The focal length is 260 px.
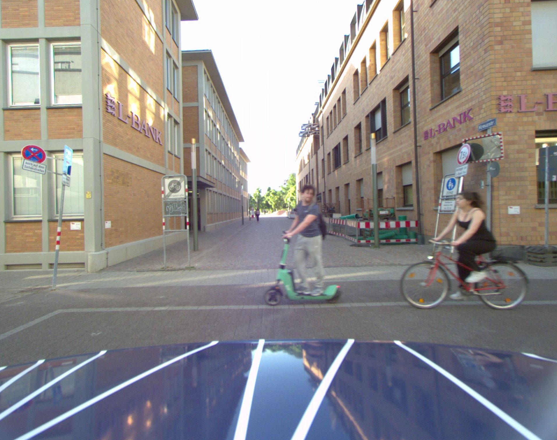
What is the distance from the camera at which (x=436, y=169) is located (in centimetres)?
1009

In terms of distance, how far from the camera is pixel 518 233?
24.8 feet

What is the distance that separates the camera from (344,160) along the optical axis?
2196 centimetres

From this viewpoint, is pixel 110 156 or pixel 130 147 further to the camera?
pixel 130 147

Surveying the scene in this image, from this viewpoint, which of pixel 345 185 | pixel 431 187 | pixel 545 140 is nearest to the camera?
pixel 545 140

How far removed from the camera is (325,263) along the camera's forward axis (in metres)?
4.28

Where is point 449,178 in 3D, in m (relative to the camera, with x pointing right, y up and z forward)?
(6.09, 1.52, 9.84)

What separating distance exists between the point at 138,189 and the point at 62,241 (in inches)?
132

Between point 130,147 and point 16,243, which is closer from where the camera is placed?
point 16,243

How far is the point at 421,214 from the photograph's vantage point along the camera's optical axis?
36.2 ft

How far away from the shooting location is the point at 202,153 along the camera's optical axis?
1985 centimetres

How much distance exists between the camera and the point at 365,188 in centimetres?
1720

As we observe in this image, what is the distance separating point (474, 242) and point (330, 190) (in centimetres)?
2413

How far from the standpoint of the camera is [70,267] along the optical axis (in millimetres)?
7042

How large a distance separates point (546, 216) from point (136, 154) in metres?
12.7

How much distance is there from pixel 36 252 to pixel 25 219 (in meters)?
1.05

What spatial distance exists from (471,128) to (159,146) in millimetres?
11807

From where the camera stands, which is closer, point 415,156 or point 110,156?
point 110,156

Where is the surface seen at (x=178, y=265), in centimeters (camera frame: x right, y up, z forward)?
(-320, -143, 824)

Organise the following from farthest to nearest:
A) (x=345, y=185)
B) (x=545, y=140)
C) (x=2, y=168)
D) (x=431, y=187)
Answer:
(x=345, y=185) → (x=431, y=187) → (x=545, y=140) → (x=2, y=168)

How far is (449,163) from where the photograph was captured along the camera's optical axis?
9.70m

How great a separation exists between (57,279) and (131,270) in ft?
5.86

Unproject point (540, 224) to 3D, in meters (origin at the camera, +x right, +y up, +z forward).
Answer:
(7.02, -0.11, 7.60)
